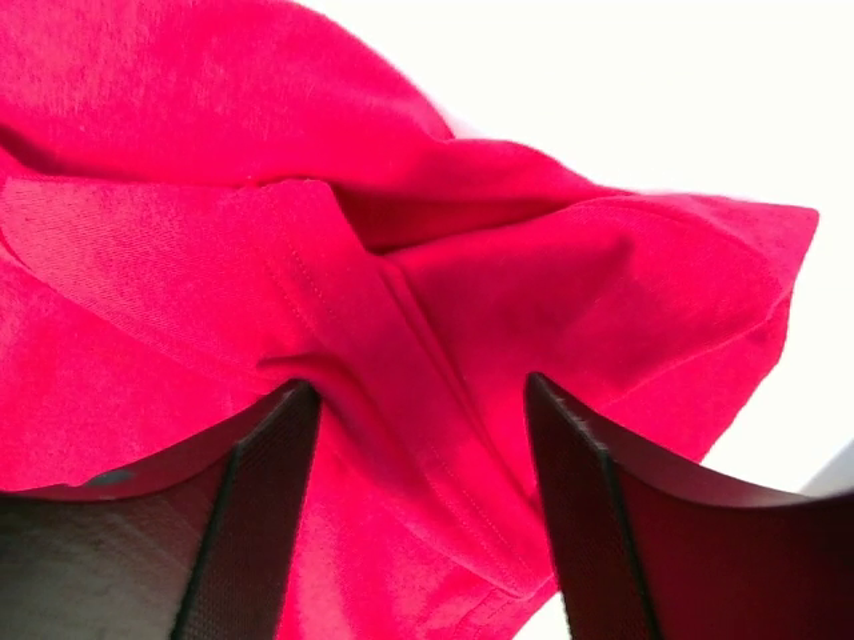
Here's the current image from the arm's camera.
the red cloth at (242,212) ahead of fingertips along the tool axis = 15 mm
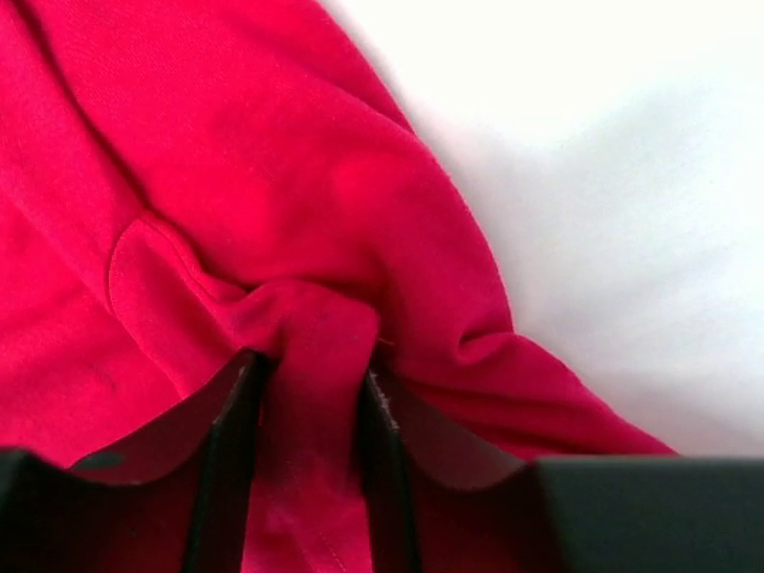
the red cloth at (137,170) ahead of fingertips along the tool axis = 31 mm
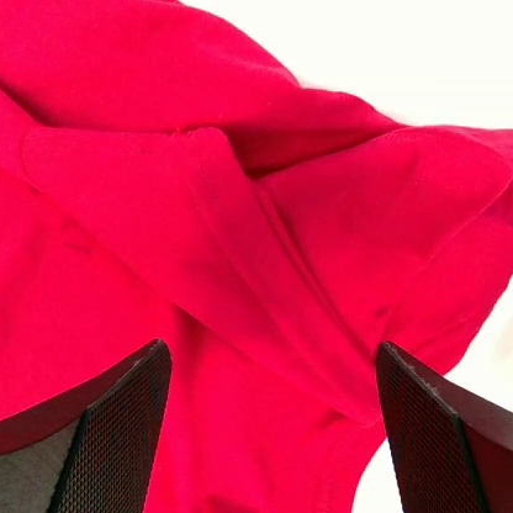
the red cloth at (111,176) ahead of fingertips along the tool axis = 71 mm
